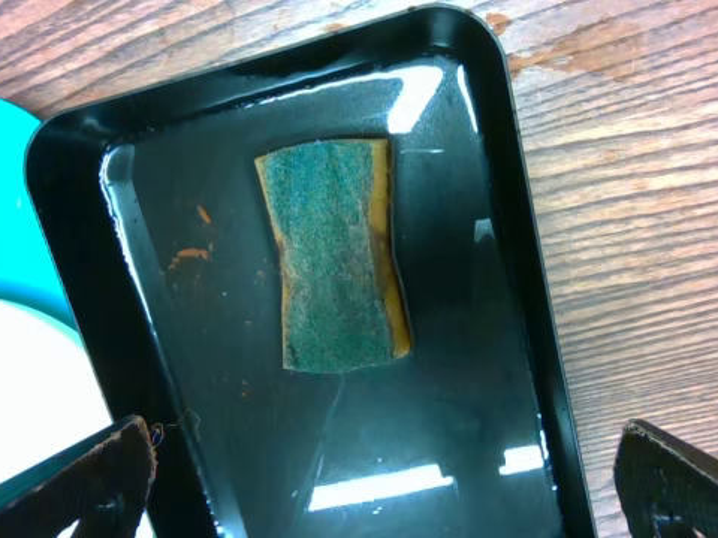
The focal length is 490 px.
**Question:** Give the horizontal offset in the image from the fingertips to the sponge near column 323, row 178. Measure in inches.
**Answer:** 0.9 to the left

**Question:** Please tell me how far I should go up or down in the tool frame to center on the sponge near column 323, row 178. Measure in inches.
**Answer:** 0.9 up

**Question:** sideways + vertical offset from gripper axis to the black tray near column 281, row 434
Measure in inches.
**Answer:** 2.0 to the left, then 4.1 down

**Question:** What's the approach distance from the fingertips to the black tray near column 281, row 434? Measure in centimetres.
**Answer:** 11.3

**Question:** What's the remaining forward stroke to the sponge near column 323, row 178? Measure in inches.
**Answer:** 4.5

